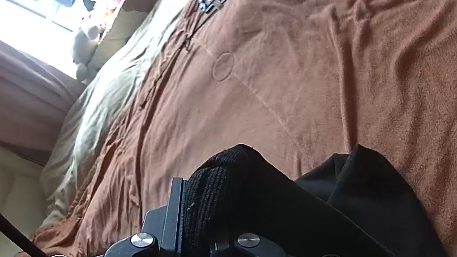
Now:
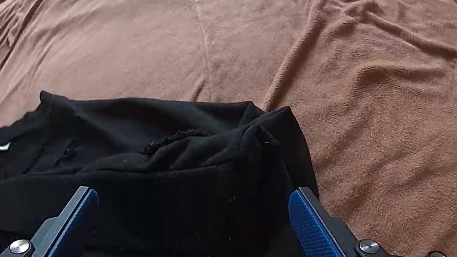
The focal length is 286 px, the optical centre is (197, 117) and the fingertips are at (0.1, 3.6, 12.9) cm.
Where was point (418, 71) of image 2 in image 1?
[434, 22]
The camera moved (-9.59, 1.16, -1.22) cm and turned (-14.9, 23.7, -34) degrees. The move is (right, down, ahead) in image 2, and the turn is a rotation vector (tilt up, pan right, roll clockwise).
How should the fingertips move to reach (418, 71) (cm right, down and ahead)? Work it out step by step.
Same point in image 1: (434, 22)
Lens distortion: too large to triangulate
Depth ~ 21.4 cm
Right of the camera ~ 21.6 cm
Down from the camera ~ -4.5 cm
Offset = (right, down, depth) - fingertips = (21.6, -4.5, 21.4) - (0.1, 3.6, 12.9) = (21.5, -8.1, 8.5) cm
Between the fingers? no
